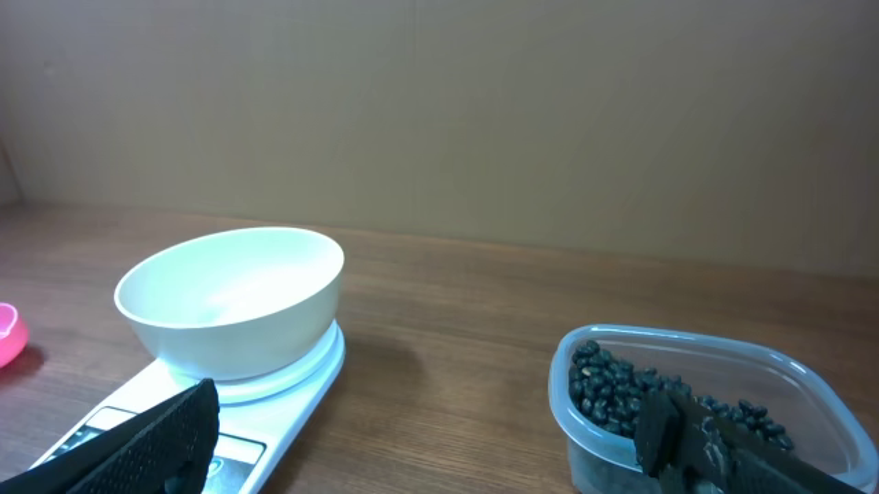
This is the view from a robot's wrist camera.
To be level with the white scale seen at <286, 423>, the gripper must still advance 0.157 m.
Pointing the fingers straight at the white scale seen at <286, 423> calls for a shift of 0.105 m left and 0.169 m down.
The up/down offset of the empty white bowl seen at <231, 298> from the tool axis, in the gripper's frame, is 0.140 m down.
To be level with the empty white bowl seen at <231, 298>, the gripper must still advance 0.274 m.
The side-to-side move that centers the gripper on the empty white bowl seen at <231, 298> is 0.187 m left.
